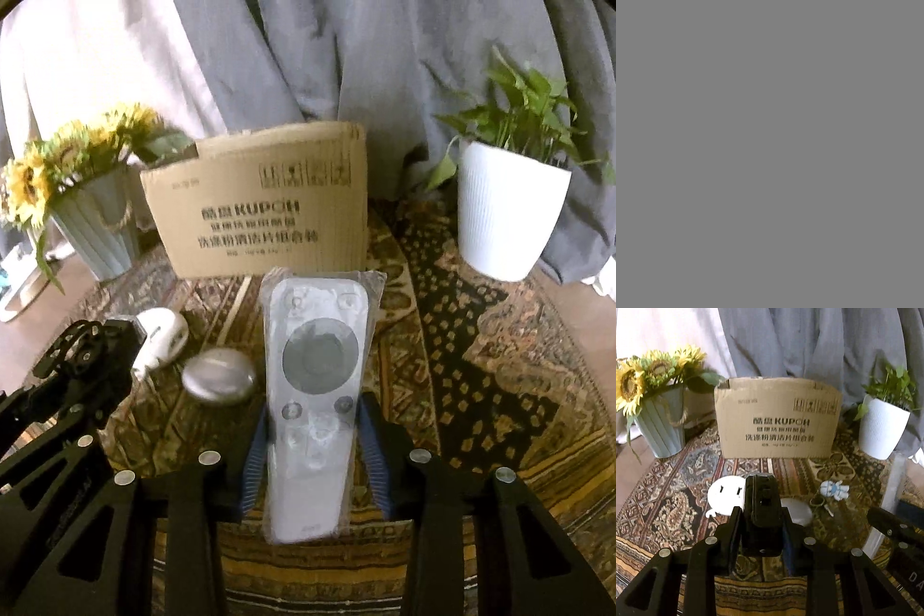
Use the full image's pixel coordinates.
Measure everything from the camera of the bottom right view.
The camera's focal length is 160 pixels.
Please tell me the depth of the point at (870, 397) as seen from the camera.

roughly 0.292 m

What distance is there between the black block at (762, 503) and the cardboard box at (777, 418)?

roughly 0.201 m

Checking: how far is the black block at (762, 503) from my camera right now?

roughly 0.099 m

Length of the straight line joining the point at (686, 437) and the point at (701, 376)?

roughly 0.180 m

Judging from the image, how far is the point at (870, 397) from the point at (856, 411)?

roughly 0.178 m

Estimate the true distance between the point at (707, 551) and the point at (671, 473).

roughly 0.281 m

